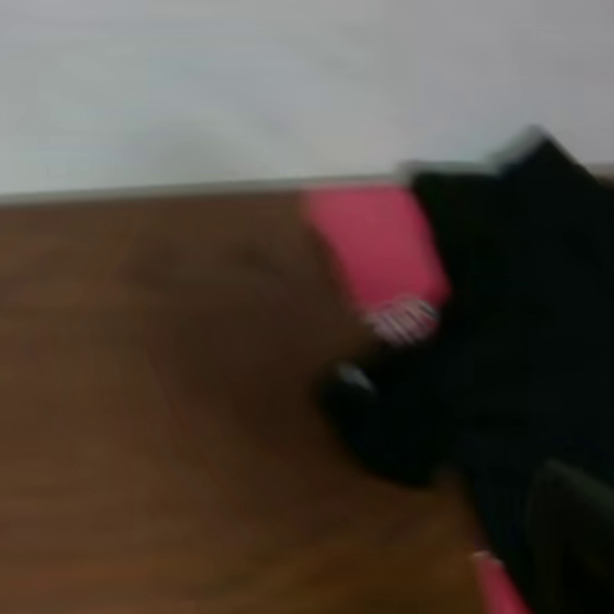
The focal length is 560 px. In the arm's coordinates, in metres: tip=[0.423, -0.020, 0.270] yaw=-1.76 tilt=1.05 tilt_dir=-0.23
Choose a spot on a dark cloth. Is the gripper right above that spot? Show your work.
Dark cloth: at (584, 369)
Spot straight below the gripper: below the picture
Gap right in the picture ≈ 0.277 m
Gap up in the picture ≈ 0.183 m
Picture right, in the arm's axes = (cos(yaw), sin(yaw)) = (cos(-1.76), sin(-1.76)) = (-0.188, -0.982)
Picture up, in the arm's axes = (-sin(yaw), cos(yaw)) = (0.982, -0.188)
Move = gap right * picture right + gap up * picture up = 0.277 * (-0.188, -0.982) + 0.183 * (0.982, -0.188) = (0.128, -0.306) m
New position = tip + move = (0.423, -0.020) + (0.128, -0.306) = (0.551, -0.326) m
Distance to move = sqrt(0.128^2 + (-0.306)^2) = 0.332 m
Lined up (within 0.02 m)? 0.332 >= 0.02, so no
